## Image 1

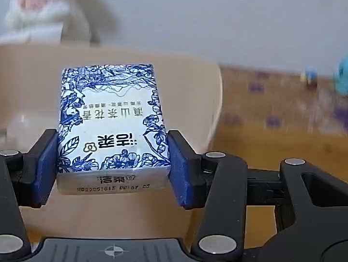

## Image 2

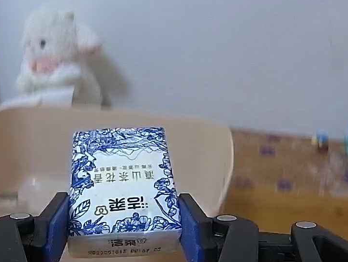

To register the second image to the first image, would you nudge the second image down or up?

up

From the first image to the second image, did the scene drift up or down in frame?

down

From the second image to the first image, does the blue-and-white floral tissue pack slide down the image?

no

